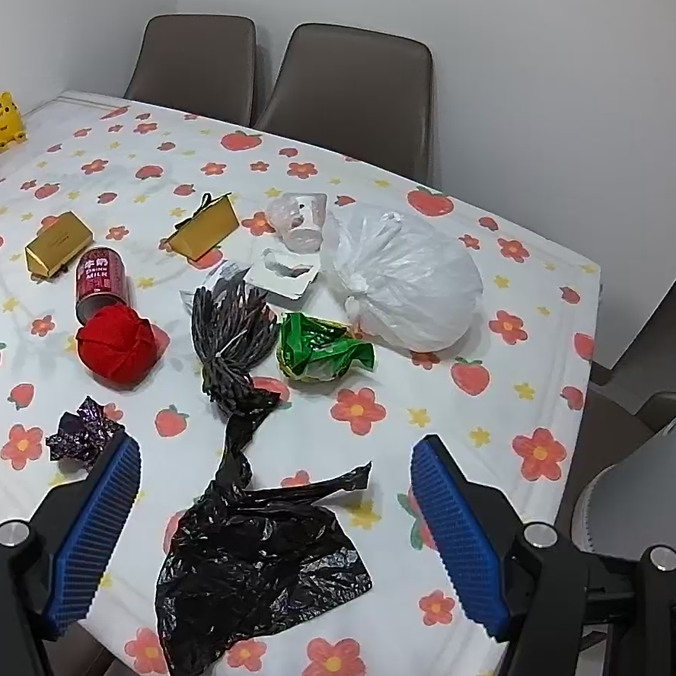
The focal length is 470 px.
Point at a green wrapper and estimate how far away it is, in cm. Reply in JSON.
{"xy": [322, 348], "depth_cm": 45.1}
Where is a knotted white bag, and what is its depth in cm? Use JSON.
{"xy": [409, 283], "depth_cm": 45.9}
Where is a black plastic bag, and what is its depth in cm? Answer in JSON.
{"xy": [261, 572], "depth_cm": 33.9}
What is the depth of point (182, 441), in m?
0.449
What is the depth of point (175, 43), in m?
1.196
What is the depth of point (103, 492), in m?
0.097
